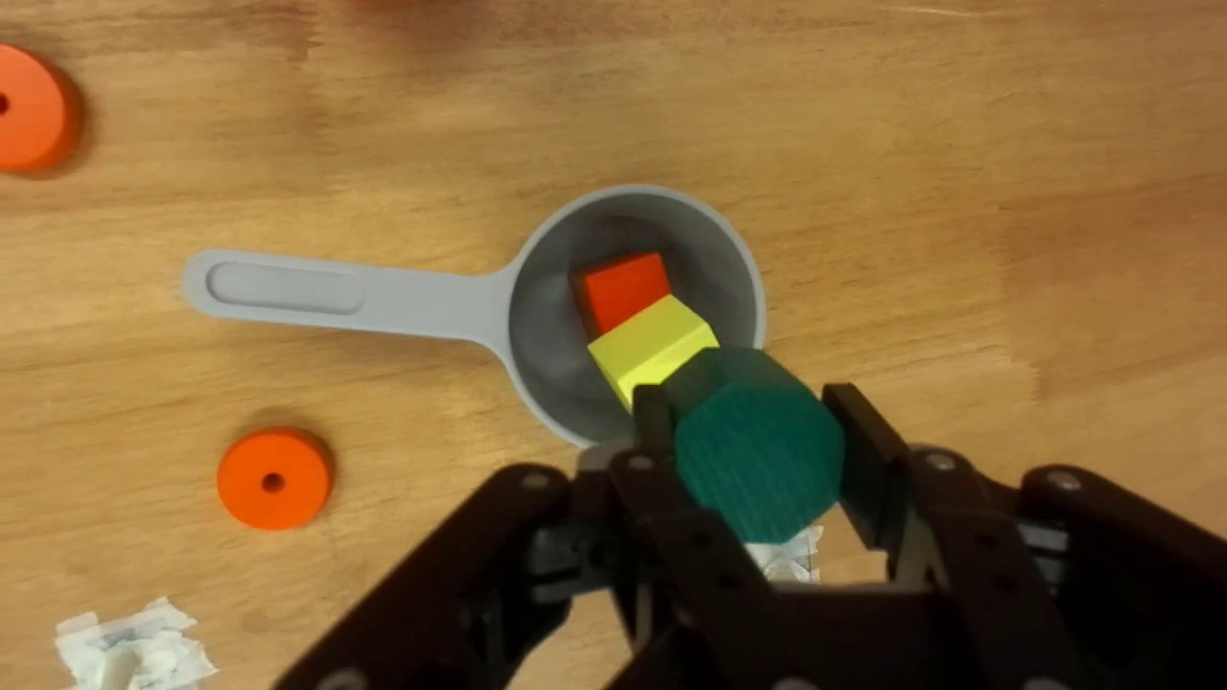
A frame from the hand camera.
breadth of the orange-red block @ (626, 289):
20 millimetres
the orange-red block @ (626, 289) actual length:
31 millimetres
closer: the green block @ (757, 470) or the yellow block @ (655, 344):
The green block
